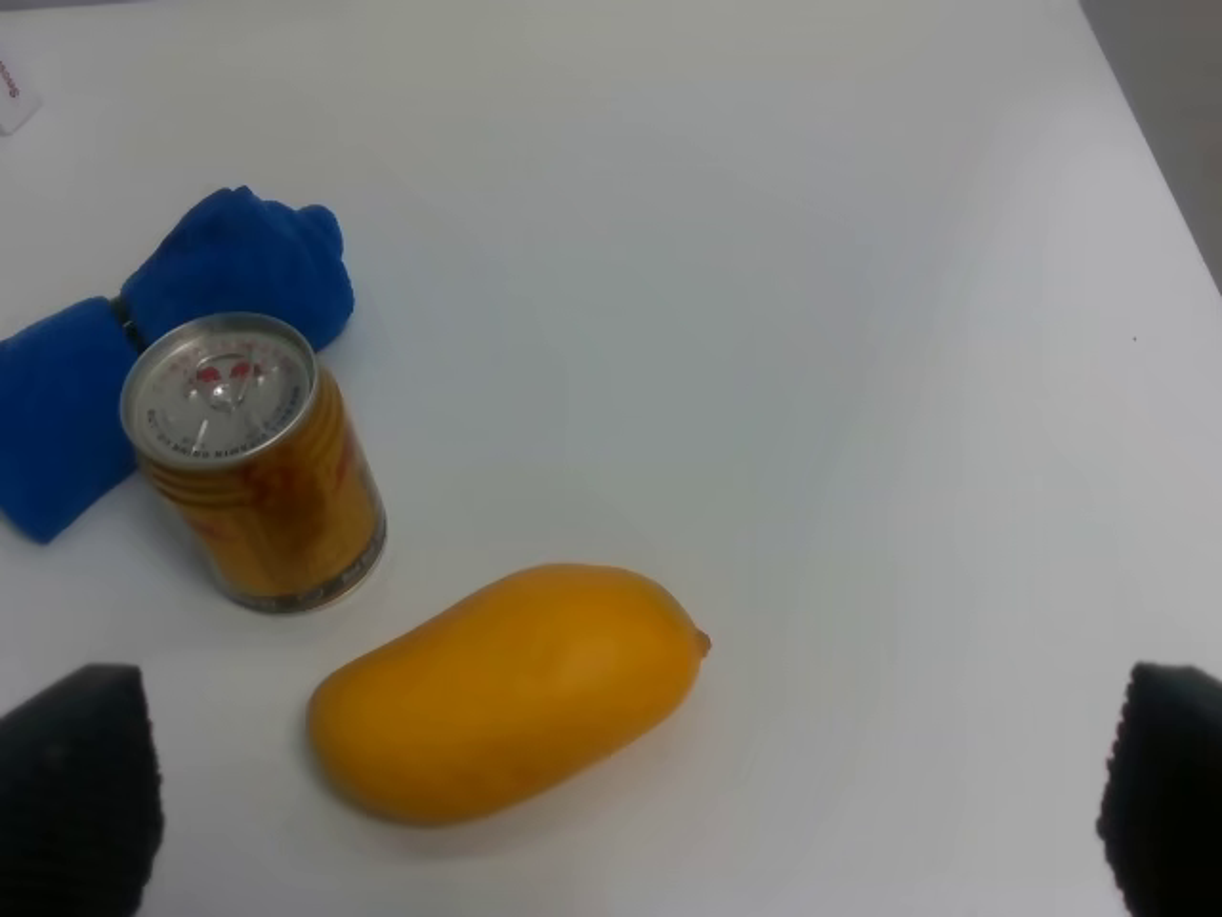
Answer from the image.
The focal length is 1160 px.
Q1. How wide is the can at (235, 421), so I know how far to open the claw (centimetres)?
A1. Just about 5.9 centimetres.

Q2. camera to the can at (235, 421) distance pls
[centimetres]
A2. It's roughly 35.4 centimetres from the lens.

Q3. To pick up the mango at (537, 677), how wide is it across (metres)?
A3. It's about 0.064 metres across.

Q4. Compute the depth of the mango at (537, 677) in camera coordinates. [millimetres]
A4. Its depth is about 346 millimetres.

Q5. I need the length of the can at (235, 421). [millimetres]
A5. It's about 108 millimetres long.

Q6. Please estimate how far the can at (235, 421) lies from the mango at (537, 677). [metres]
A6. 0.120 metres or so.

